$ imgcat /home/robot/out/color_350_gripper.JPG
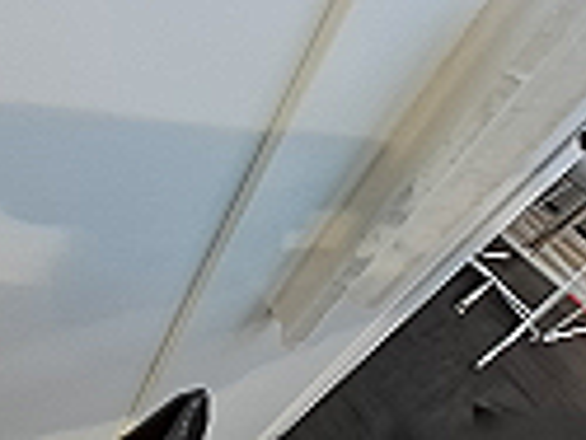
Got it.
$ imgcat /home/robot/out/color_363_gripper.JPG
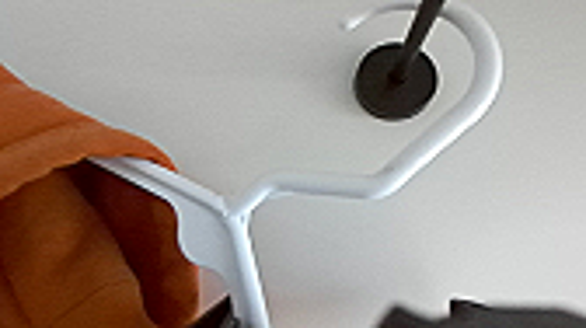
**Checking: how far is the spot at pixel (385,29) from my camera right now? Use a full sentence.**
From the lens, the spot at pixel (385,29) is about 182mm away.

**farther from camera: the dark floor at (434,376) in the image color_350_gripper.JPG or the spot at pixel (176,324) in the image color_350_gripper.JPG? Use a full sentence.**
Seen from the camera, of the dark floor at (434,376) in the image color_350_gripper.JPG and the spot at pixel (176,324) in the image color_350_gripper.JPG the further one is the dark floor at (434,376) in the image color_350_gripper.JPG.

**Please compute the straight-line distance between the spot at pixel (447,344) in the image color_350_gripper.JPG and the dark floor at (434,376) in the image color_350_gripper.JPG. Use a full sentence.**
In the real scene, the spot at pixel (447,344) in the image color_350_gripper.JPG and the dark floor at (434,376) in the image color_350_gripper.JPG are separated by 210mm, point to point.

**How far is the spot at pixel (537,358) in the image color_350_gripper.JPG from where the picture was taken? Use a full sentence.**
The estimated depth of the spot at pixel (537,358) in the image color_350_gripper.JPG from the camera is 1871mm.

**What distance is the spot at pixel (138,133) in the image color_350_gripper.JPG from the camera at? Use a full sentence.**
The spot at pixel (138,133) in the image color_350_gripper.JPG sits 117mm from the camera.

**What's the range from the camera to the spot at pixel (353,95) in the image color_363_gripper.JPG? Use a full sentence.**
Along the camera's viewing axis, the spot at pixel (353,95) in the image color_363_gripper.JPG is 177mm out.

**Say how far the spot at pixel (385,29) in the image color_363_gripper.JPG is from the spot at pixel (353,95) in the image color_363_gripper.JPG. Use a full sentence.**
A string stretched from the spot at pixel (385,29) in the image color_363_gripper.JPG to the spot at pixel (353,95) in the image color_363_gripper.JPG would measure 45mm.

